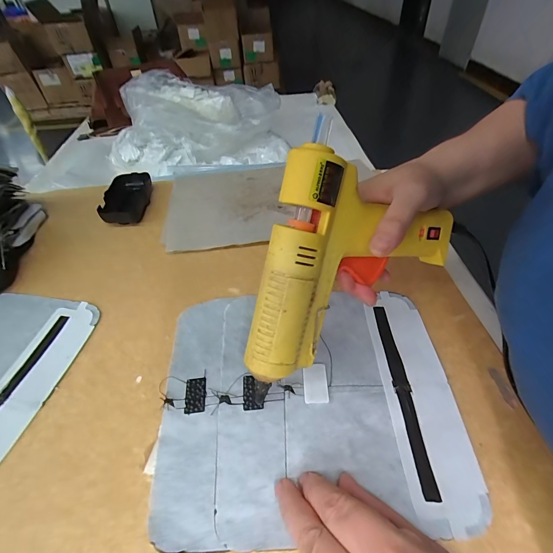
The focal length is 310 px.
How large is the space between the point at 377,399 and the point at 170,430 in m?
0.161

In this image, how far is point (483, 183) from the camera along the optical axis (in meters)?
0.306

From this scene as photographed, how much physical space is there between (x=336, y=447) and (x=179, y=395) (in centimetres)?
12.9

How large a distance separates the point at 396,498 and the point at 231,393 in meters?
0.134

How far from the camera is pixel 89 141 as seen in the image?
79.6 cm

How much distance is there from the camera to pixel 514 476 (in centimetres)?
21.1

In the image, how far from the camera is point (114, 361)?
0.941 feet

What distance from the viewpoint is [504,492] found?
0.671ft

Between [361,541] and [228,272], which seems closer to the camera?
[361,541]

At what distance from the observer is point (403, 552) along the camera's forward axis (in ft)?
0.454

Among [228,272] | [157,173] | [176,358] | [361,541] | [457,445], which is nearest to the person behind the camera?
[361,541]

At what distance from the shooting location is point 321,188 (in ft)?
0.656

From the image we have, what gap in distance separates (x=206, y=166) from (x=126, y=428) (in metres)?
0.487

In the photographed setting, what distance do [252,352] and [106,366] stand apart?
5.95 inches

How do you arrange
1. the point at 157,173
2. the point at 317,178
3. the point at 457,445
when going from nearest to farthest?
the point at 317,178
the point at 457,445
the point at 157,173

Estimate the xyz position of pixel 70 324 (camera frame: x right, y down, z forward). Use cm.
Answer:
(-20.2, 4.8, 30.9)

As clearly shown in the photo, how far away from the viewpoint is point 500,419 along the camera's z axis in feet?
0.772

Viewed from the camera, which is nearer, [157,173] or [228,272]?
[228,272]

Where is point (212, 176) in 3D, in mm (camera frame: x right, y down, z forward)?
(-106, -165, 520)

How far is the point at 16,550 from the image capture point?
0.195 metres

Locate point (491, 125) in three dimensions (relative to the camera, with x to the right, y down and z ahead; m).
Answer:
(0.224, -0.157, 0.327)

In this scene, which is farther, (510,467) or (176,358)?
(176,358)

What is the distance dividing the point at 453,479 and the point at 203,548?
16.5 centimetres
